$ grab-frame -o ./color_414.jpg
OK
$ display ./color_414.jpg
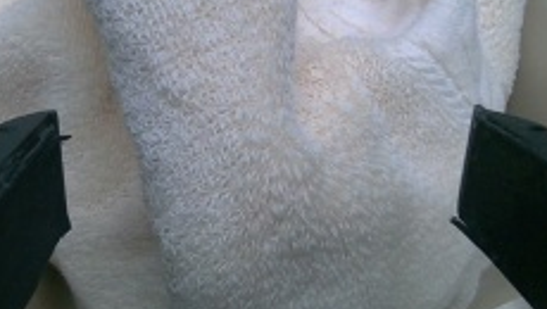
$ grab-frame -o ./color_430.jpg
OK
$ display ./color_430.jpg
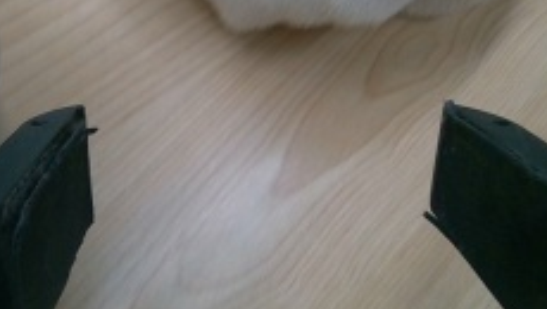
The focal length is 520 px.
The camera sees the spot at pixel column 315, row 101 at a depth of 19.6 centimetres.
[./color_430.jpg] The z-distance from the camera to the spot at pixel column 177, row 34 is 20.0 centimetres.
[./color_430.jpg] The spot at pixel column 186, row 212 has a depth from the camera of 16.8 centimetres.
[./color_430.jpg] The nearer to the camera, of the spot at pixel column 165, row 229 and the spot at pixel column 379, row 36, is the spot at pixel column 165, row 229.
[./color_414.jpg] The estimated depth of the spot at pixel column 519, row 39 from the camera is 18.2 centimetres.
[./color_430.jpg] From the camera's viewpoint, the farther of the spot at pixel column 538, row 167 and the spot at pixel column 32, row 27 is the spot at pixel column 32, row 27.
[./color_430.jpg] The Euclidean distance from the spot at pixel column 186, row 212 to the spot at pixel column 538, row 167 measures 11.1 centimetres.
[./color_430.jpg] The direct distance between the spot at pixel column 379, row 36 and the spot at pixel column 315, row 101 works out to 4.4 centimetres.
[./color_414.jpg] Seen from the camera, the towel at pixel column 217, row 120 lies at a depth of 9.7 centimetres.
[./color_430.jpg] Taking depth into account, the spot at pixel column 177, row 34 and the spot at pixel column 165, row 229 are 8.0 centimetres apart.
